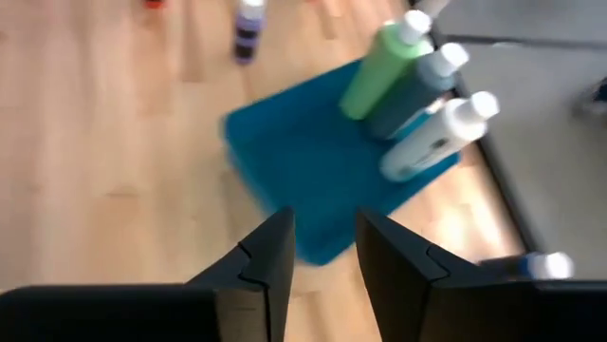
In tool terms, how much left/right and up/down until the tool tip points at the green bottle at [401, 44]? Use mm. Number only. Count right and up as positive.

[97, 64]

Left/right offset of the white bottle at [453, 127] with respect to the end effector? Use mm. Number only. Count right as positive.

142

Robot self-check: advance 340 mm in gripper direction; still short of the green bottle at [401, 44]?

No

